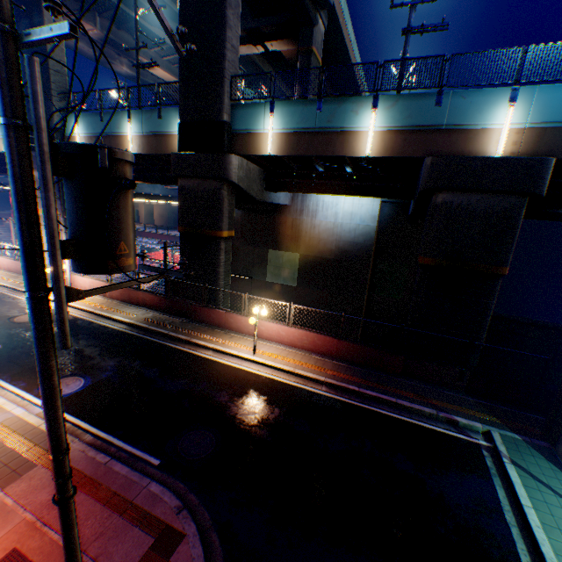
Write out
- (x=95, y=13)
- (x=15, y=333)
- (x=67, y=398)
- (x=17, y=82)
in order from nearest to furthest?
(x=17, y=82), (x=67, y=398), (x=15, y=333), (x=95, y=13)

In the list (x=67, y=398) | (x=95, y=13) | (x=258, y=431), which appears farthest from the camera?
(x=95, y=13)

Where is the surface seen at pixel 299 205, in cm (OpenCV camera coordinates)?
(160, -637, 2384)

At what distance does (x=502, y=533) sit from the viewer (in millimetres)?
6523

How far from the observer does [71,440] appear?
25.4ft

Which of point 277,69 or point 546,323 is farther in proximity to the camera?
point 277,69

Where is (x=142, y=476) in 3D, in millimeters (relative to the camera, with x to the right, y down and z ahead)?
(-3407, 4813, 6922)

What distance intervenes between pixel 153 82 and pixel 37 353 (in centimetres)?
5243

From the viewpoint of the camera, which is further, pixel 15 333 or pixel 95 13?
pixel 95 13

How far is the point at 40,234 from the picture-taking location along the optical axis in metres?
3.19

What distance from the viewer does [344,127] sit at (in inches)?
523

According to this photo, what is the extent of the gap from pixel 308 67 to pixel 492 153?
2245 centimetres

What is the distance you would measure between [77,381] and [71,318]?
268 inches

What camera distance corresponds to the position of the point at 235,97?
15414 mm

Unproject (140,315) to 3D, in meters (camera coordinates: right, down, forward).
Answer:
(-8.12, 2.01, 16.30)

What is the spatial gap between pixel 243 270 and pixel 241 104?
1487 cm

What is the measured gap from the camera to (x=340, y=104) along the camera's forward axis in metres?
13.1

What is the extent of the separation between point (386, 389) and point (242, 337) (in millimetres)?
7229

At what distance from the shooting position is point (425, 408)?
10297 millimetres

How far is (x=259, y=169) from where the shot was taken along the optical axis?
1791 cm

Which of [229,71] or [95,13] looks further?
[95,13]

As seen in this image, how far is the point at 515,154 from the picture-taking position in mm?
11148

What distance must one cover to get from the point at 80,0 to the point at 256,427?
40665mm
